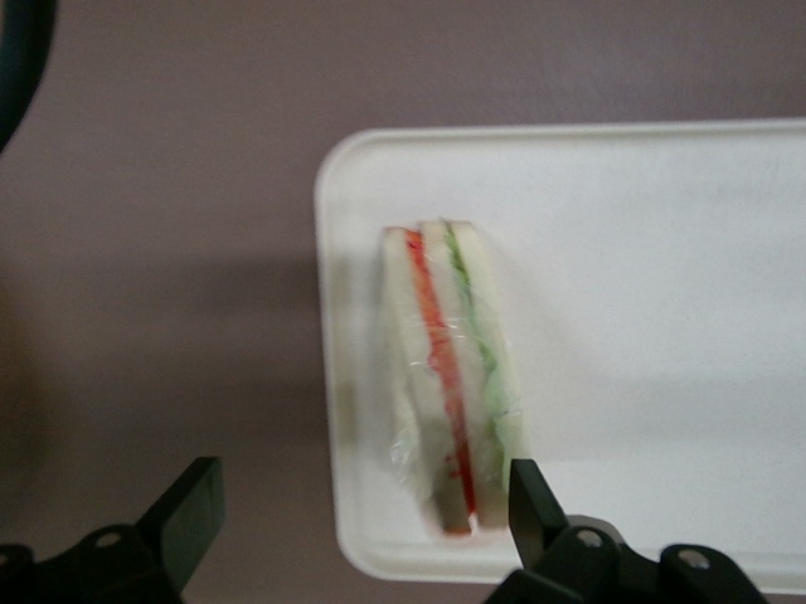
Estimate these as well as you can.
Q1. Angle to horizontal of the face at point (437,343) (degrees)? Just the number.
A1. 44

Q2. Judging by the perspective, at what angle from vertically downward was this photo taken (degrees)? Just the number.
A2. 14

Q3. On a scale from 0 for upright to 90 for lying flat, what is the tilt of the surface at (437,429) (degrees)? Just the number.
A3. 71

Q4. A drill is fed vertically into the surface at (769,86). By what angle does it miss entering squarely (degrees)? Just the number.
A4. 0

